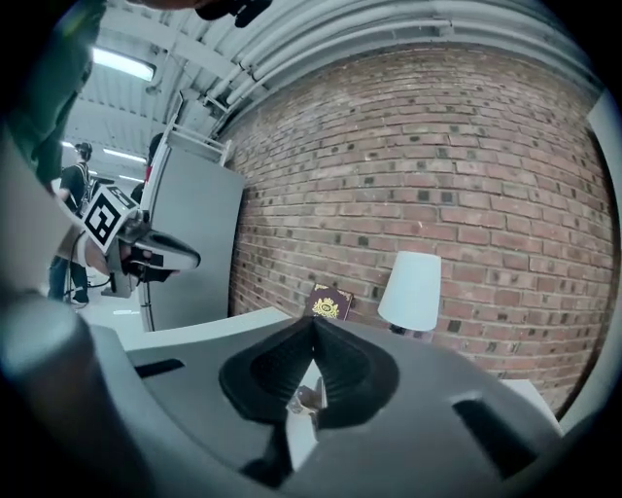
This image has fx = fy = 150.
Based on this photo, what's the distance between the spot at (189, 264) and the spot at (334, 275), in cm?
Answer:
48.6 cm
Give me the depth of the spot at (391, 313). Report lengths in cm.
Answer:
31.6 cm
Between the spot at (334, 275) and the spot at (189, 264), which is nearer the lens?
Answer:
The spot at (189, 264)
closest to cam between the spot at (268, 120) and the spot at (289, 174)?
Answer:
The spot at (289, 174)
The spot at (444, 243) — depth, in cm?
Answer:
37.1 cm
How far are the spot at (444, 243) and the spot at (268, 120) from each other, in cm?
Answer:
143.3 cm
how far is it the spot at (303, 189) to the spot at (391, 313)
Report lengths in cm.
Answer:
63.3 cm
